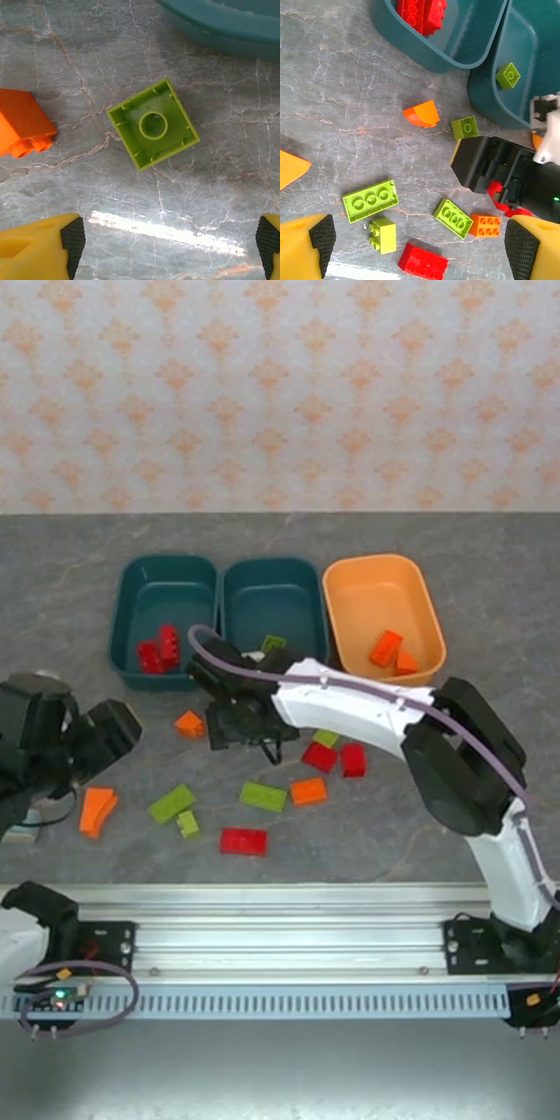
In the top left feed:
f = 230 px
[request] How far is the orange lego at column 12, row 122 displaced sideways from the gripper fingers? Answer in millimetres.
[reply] 71 mm to the left
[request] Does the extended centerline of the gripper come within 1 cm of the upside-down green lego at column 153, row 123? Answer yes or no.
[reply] no
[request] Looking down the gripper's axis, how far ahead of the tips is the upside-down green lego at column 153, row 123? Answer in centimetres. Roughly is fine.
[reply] around 3 cm
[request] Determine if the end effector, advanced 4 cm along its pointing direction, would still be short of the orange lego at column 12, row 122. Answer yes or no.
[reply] no
